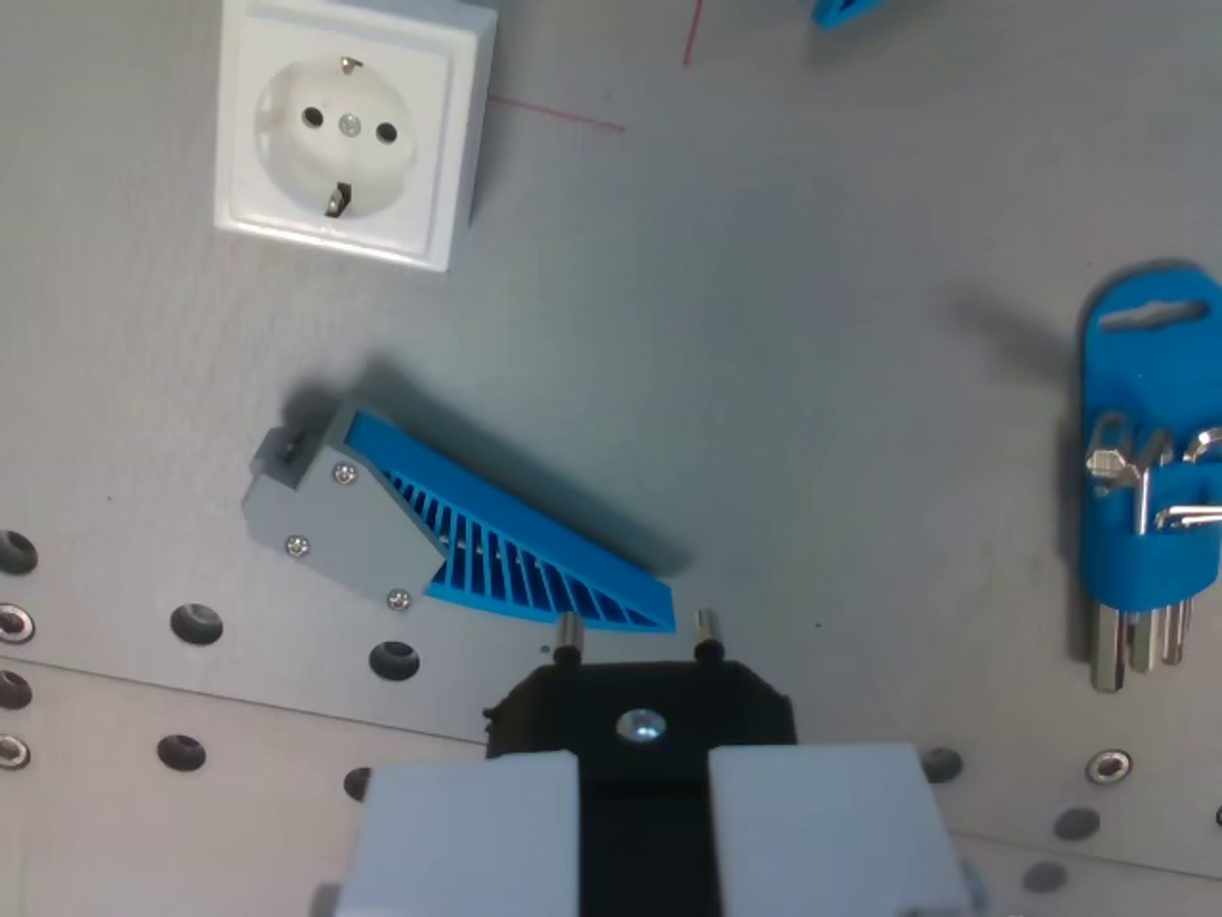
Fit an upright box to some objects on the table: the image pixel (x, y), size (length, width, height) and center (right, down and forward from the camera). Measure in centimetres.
1. blue plastic part: [505, 556], [12.0, 3.3, 3.4], [-3.6, 2.8, 37.9] cm

